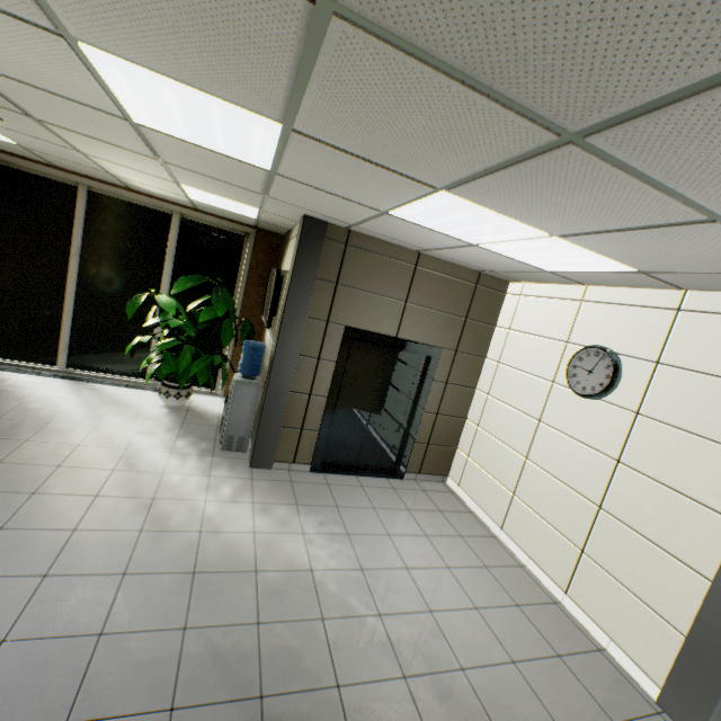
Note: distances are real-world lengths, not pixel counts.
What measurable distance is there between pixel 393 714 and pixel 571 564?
7.99ft

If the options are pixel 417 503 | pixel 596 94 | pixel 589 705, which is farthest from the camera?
pixel 417 503

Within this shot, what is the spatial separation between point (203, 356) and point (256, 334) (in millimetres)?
1381

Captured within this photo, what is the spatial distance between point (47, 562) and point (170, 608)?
103cm

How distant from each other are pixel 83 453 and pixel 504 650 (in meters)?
4.73

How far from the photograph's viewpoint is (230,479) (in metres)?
4.40

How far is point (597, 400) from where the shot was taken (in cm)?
379

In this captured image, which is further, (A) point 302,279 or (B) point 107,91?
(A) point 302,279

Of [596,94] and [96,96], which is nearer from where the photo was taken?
[596,94]

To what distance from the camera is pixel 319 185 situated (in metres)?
2.92

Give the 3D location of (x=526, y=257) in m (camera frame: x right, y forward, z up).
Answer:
(1.63, 3.54, 1.01)

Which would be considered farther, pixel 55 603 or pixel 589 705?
pixel 589 705

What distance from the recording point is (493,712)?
2482 millimetres

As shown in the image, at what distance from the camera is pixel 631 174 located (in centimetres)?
157

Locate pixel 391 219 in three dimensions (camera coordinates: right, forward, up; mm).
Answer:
(293, 3414, 1339)

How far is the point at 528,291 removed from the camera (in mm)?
4973

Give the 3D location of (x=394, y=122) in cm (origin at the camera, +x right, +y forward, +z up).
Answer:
(16, 163, 108)

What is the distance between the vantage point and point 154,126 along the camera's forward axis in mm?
2535

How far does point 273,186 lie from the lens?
3.34m

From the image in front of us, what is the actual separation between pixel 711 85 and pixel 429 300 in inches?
158

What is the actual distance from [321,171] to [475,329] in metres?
3.55

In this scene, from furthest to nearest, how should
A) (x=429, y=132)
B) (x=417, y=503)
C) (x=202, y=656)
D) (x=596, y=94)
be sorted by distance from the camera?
(x=417, y=503)
(x=202, y=656)
(x=429, y=132)
(x=596, y=94)

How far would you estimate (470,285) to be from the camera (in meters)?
5.17
